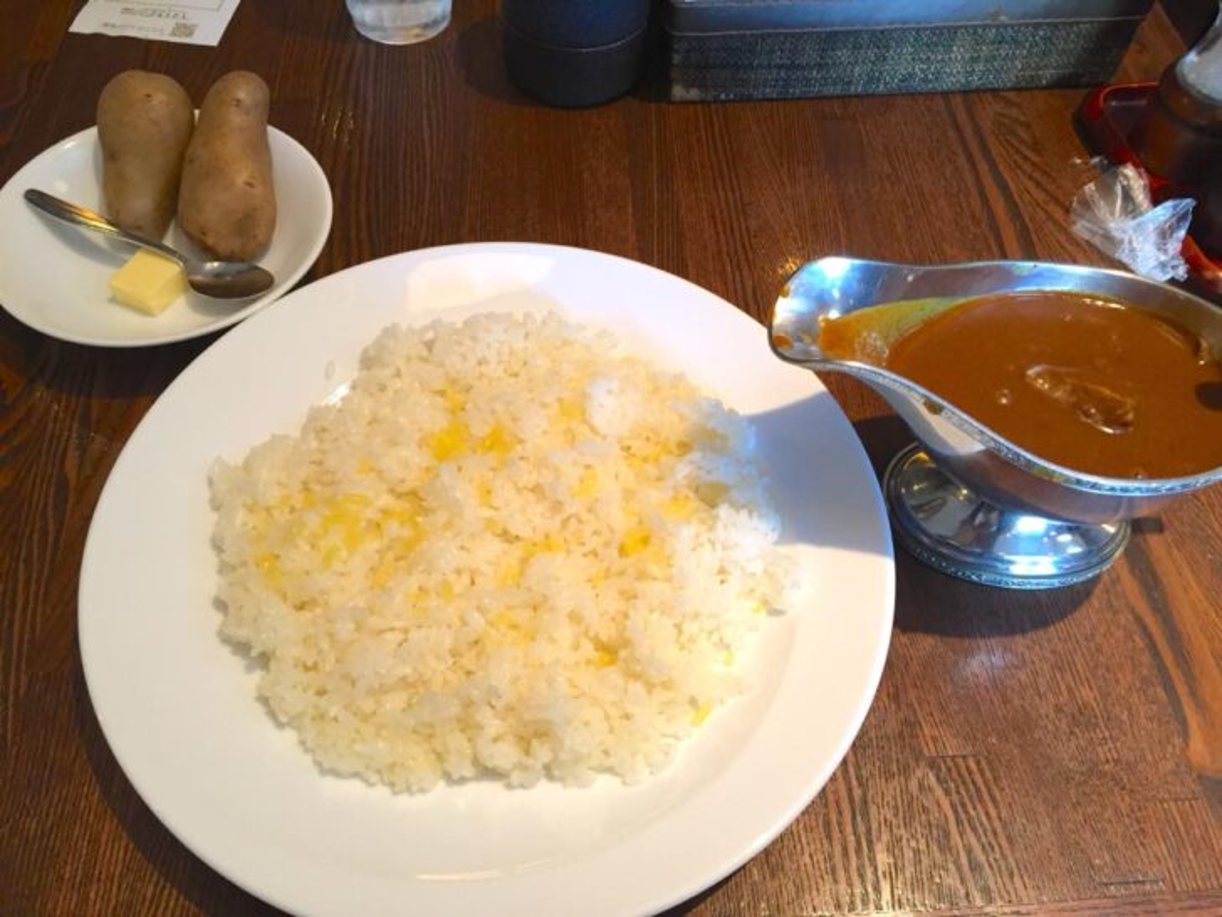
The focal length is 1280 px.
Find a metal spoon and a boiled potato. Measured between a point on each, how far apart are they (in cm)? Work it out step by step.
Metal spoon: pixel (195, 269), depth ≈ 55.0 cm
Boiled potato: pixel (230, 172), depth ≈ 55.4 cm
Gap across the image ≈ 4.5 cm
Depth gap = 55.4 − 55.0 = 0.4 cm
Total distance = √(gap across the image² + depth gap²) = √(4.5² + 0.4²) = 4.5 cm
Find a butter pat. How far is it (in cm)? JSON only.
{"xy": [148, 282], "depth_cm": 54.2}
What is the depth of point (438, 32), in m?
0.69
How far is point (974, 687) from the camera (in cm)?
46.5
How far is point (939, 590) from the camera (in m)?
0.48
